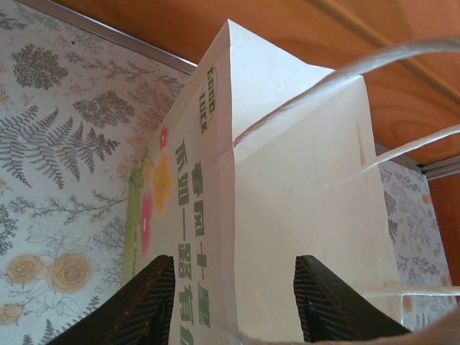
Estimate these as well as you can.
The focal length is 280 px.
Is the bag located at 296,190 to the gripper's left or to its right? Right
What's the approach-axis offset to the bag located at 296,190 from the fingertips? Measure in centimetres. Around 14.4 centimeters
